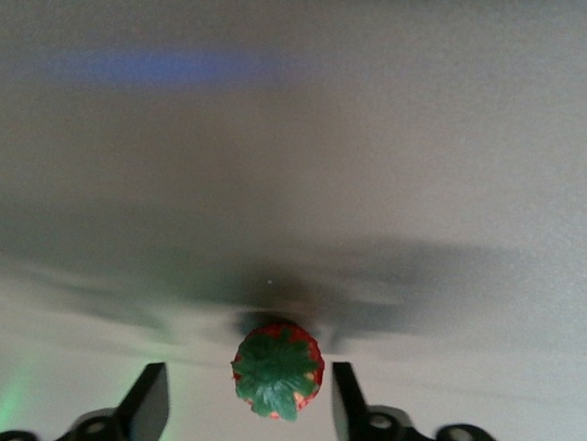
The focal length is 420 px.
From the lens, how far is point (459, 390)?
7.60 inches

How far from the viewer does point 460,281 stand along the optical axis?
0.406 feet

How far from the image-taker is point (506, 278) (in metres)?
0.121

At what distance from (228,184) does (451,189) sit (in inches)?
1.99

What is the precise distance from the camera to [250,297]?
0.454ft

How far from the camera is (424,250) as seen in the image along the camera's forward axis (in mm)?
113

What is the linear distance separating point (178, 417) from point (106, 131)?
24.4 centimetres

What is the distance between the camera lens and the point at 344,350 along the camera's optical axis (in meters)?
0.167

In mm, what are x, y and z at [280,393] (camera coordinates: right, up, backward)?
(-4, -56, -134)

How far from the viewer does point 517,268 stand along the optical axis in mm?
117

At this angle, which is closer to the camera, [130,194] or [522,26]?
[522,26]

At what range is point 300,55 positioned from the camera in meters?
0.072

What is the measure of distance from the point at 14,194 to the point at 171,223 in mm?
41

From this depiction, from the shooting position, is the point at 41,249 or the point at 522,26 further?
the point at 41,249

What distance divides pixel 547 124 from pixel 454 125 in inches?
0.67

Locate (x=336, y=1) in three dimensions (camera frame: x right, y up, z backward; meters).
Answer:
(0.007, 0.034, -0.065)

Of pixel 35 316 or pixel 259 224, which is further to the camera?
pixel 35 316

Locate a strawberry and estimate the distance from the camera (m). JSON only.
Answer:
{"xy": [278, 367], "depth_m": 0.135}
